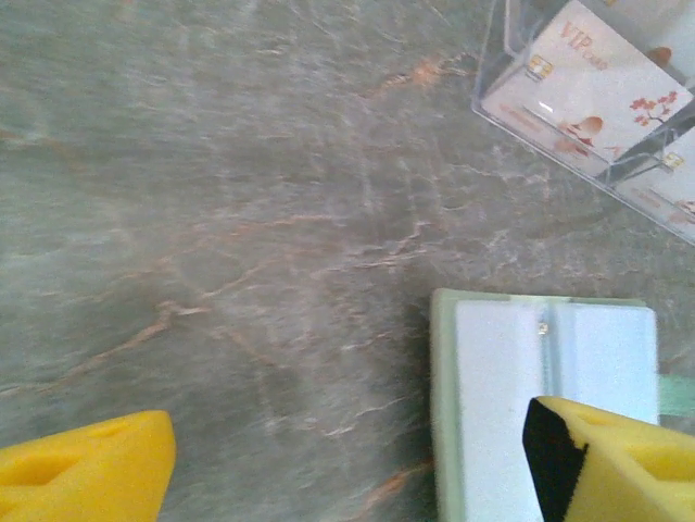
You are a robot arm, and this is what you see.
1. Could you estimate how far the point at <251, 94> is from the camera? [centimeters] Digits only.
16
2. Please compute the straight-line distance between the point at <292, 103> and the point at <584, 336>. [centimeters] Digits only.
18
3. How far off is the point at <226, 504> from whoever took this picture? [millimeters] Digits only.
141
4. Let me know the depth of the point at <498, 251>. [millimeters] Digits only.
205
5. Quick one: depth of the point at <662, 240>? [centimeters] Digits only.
26
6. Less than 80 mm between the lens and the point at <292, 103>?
No
